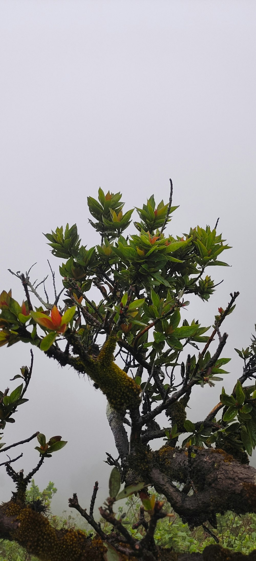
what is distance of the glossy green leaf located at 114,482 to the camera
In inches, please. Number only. 32.8
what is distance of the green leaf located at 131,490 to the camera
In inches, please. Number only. 30.9
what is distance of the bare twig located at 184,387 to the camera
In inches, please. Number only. 41.9
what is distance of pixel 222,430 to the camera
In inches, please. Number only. 50.5
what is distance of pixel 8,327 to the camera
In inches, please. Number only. 36.6
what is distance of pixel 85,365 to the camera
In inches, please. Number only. 41.0
